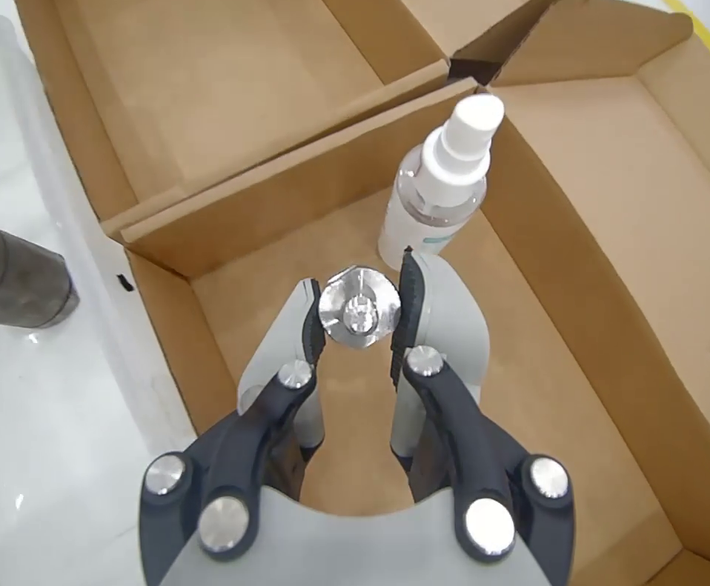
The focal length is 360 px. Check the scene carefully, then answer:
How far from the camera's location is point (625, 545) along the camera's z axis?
20.5 cm

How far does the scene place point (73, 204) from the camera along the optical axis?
5.98 inches

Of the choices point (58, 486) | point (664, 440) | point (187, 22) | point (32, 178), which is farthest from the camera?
point (187, 22)

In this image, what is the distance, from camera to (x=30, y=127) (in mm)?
155

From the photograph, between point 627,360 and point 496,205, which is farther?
point 496,205

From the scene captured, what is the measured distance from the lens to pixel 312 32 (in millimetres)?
276

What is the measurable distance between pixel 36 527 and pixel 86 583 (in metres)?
0.046

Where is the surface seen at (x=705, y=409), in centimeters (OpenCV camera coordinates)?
(17.5, 5.9, 16.0)

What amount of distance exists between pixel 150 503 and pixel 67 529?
0.732 feet

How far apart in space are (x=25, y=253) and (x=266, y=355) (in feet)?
0.631

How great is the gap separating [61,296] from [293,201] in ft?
0.515

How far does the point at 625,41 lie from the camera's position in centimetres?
22.2

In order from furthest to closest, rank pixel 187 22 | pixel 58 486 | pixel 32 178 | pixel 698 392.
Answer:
pixel 187 22 > pixel 32 178 > pixel 58 486 > pixel 698 392

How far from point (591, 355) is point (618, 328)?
1.33 inches

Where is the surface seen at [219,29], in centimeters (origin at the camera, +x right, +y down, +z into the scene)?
(-11.2, -21.4, 27.7)

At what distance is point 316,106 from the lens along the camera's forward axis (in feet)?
0.865

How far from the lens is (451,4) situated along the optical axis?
0.230 meters

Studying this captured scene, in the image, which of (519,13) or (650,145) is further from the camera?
(650,145)

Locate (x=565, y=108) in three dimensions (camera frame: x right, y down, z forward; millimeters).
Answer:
(134, -118, 211)

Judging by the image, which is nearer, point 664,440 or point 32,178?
point 664,440

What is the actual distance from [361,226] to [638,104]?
24.8cm

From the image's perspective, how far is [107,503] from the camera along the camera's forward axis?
0.704ft

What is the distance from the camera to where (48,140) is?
0.516 feet
